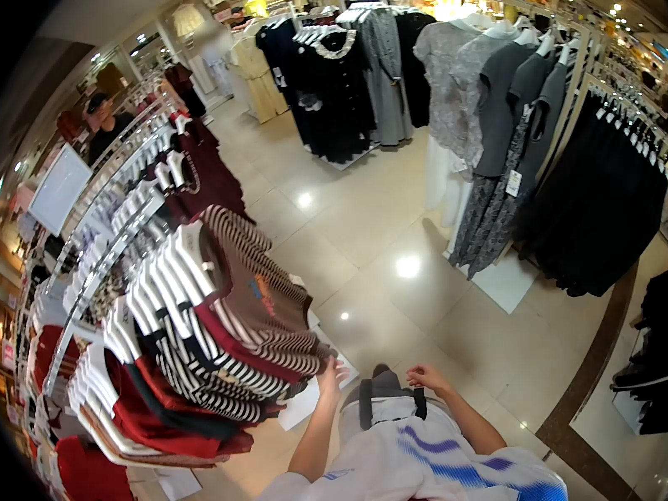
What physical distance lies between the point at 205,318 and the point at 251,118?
3683mm

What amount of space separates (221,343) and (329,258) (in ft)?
4.969

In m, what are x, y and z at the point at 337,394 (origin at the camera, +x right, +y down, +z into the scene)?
(0.001, 0.339, 0.537)

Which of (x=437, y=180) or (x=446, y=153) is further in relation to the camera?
(x=437, y=180)

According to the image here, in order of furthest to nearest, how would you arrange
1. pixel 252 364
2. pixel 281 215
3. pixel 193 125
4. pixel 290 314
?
pixel 281 215 > pixel 193 125 > pixel 290 314 > pixel 252 364

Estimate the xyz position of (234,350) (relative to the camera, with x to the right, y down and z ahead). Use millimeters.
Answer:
(-172, 167, 390)

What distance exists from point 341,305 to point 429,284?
58.5 centimetres

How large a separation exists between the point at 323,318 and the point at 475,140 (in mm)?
1363

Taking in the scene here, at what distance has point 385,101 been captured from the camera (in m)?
1.835

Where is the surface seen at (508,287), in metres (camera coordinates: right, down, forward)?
(1.124, 0.238, 1.379)

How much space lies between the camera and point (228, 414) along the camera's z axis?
17.07 inches

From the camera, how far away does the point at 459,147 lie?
1.024 metres

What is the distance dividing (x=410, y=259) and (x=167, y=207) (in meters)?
1.496

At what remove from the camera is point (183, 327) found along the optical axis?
15.15 inches

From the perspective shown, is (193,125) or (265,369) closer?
(265,369)

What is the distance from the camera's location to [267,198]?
243.1 centimetres

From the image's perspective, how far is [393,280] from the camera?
163.8 centimetres

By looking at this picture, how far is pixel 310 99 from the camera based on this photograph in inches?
67.69

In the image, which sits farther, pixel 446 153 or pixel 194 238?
pixel 446 153

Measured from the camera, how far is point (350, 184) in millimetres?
2206

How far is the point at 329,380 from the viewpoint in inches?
21.45

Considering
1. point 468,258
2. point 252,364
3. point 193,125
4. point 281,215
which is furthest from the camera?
point 281,215

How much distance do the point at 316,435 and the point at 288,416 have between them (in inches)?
43.12
